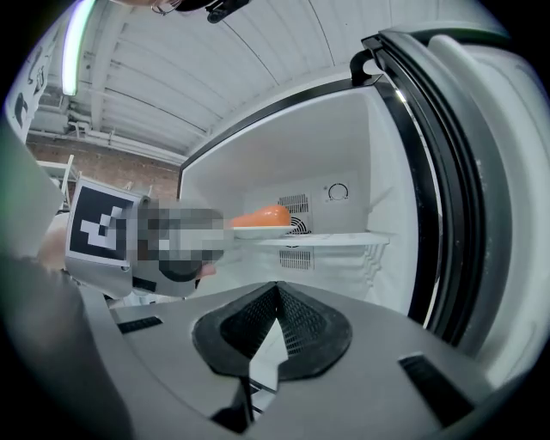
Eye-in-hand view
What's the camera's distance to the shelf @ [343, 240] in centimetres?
12.6 cm.
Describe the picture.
A wide-angle view from a gripper shows an open, mostly empty fridge with an orange item on its shelf, and another device with a black-and-white marker on the left.
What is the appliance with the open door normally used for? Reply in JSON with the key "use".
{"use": "keeping food and drinks cold"}
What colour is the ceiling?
White
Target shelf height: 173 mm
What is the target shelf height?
173 mm
